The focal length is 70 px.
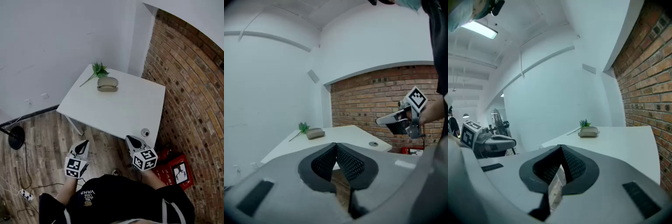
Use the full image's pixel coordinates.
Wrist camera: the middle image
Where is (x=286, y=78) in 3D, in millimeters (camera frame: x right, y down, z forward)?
(-674, -459, 713)

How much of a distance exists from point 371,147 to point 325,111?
0.860m

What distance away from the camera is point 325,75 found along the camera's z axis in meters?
0.974

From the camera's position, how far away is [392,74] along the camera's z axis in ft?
1.786

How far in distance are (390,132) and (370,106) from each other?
0.385 m

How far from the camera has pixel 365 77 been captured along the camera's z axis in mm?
755

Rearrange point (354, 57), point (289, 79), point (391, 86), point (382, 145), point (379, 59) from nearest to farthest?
point (382, 145), point (379, 59), point (391, 86), point (354, 57), point (289, 79)

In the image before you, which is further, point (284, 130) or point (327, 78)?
point (327, 78)

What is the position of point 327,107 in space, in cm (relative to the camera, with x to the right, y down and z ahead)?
(-14.6, -7.1, 111.6)

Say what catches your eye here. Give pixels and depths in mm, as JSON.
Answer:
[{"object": "case", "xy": [315, 133], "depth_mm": 538}]

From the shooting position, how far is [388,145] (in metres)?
0.345

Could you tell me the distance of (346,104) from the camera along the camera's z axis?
0.962 meters

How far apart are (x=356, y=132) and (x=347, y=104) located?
44.8 centimetres

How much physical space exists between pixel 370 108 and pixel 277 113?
3.737ft

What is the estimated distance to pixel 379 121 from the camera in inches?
7.29

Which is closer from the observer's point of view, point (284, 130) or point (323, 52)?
point (284, 130)

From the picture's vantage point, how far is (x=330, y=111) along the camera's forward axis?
1.170 meters

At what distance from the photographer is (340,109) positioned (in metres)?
1.037
